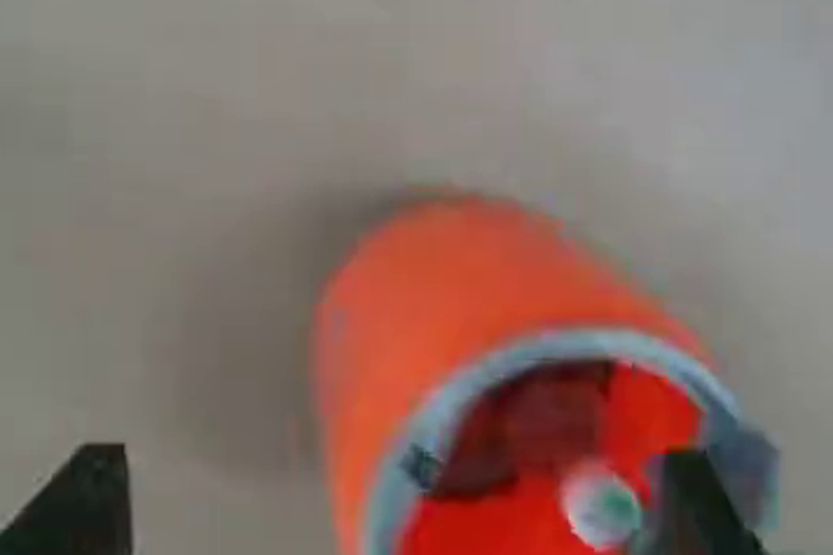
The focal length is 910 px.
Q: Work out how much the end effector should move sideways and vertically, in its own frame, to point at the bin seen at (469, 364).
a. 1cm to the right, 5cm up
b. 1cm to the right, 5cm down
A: b
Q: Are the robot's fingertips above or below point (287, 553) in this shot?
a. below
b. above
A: b
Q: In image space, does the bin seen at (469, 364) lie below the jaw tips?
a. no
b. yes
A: a
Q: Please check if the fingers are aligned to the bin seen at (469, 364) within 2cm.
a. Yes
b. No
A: b
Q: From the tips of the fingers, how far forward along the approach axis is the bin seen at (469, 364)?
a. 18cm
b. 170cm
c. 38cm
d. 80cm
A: a
